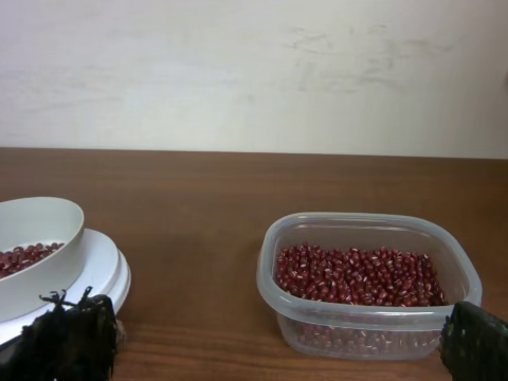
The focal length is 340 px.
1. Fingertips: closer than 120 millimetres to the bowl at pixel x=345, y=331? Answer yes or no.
No.
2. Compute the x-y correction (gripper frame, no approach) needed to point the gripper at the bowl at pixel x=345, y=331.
Right 41 millimetres, down 117 millimetres.
